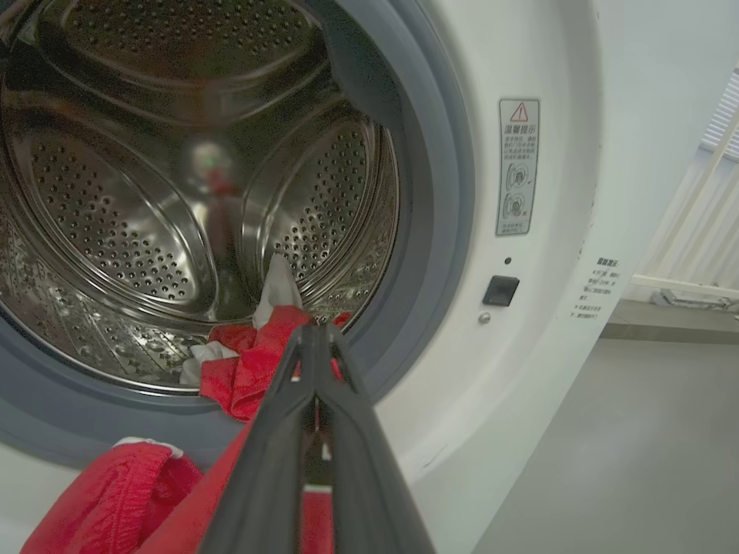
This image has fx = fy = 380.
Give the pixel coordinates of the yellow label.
No yellow label in view, so I can't say.

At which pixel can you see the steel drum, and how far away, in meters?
(x=143, y=193), 0.462 m

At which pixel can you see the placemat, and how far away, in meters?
I'd need a view that shows the placemat, and this one doesn't.

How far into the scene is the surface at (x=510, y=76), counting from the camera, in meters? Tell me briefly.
Looks like 0.204 m.

